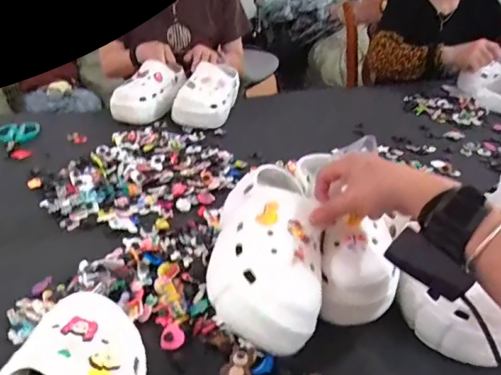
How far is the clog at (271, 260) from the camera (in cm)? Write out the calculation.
Endpoints: (290, 173), (246, 340)
Real size ≈ 19.4 cm
Size in the image = sqrt((290 - 246)^2 + (340 - 173)^2) = 173 px
Focal length ≈ 430 px
Depth = focal length * real size / size in the image = 430 * 19.4 / 173 = 48.2 cm
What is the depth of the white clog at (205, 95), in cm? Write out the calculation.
Endpoints: (221, 64), (192, 128)
Real size ≈ 16.1 cm
Size in the image = sqrt((221 - 192)^2 + (128 - 64)^2) = 70 px
Depth = focal length * real size / size in the image = 430 * 16.1 / 70 = 98.9 cm
